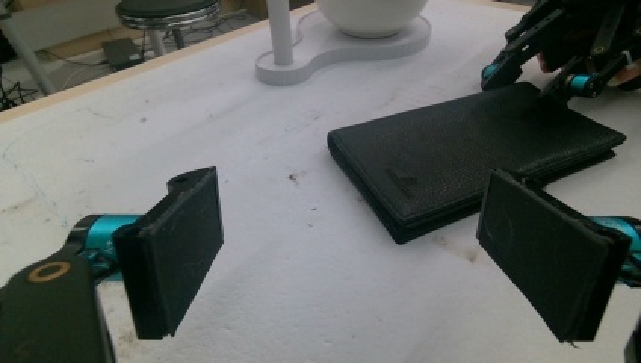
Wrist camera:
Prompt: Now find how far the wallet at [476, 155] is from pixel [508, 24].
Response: 34.6 centimeters.

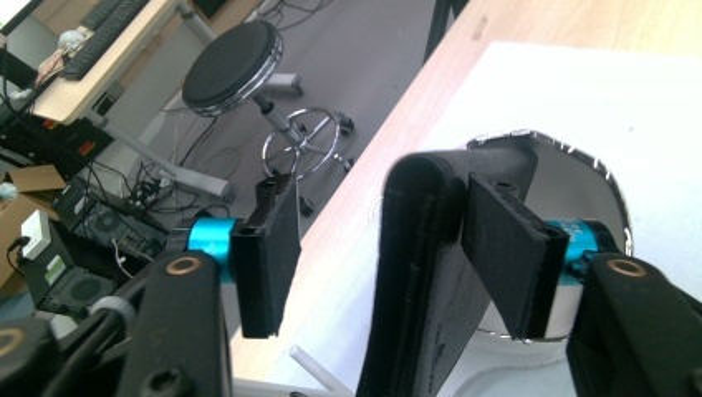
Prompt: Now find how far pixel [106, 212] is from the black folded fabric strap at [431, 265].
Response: 151.6 centimeters.

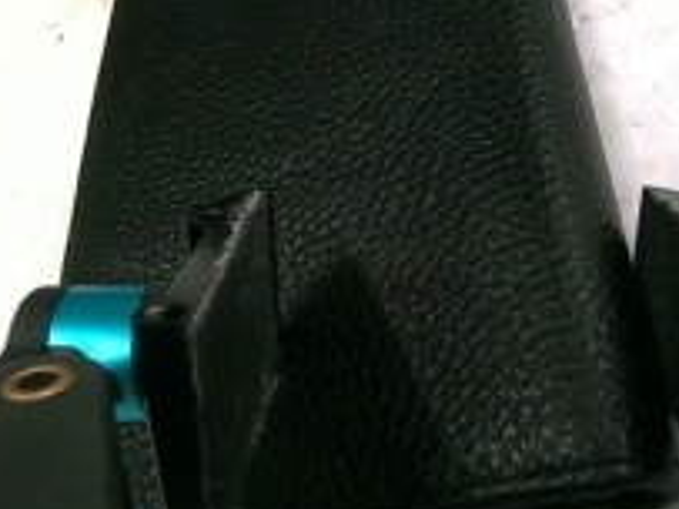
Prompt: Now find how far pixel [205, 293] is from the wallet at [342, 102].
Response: 6.2 centimeters.

